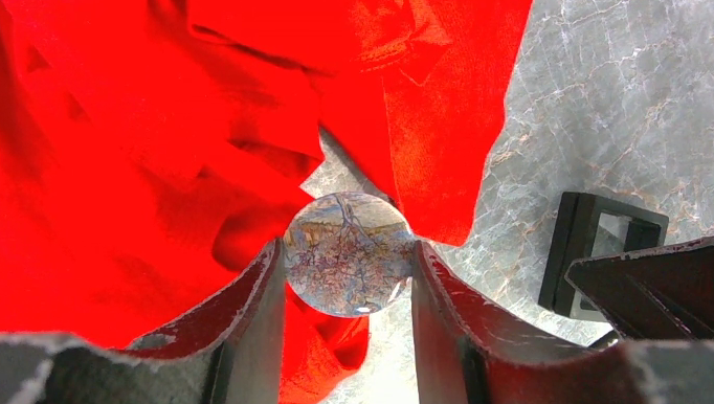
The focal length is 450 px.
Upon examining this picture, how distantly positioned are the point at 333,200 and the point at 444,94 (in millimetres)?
103

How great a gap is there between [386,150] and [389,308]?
0.080 meters

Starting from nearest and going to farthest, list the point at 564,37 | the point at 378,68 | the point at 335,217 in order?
1. the point at 335,217
2. the point at 378,68
3. the point at 564,37

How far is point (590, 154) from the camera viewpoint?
0.268 m

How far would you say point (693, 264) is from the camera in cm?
18.4

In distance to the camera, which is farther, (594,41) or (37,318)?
(594,41)

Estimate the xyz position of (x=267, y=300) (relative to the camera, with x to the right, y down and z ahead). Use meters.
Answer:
(-0.021, 0.023, 0.106)

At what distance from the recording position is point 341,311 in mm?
151

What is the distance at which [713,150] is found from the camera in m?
0.313

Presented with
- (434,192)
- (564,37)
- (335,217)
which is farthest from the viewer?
(564,37)

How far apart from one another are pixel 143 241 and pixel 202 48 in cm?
7.4

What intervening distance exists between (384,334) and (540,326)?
0.103 meters

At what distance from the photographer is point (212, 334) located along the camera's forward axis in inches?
3.12

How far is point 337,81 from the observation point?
181 millimetres

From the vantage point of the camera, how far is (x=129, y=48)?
0.518 feet

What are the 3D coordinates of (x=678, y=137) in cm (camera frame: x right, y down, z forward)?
(21.4, -4.3, 29.7)

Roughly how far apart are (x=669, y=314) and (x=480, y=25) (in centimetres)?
15.7

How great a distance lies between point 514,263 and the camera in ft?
0.831

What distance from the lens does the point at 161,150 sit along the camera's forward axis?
6.46 inches

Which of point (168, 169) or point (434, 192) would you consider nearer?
point (168, 169)

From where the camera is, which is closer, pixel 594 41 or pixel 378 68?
pixel 378 68

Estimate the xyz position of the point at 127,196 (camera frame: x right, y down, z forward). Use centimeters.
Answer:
(-8.5, -0.2, 16.7)

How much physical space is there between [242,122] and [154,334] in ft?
0.369
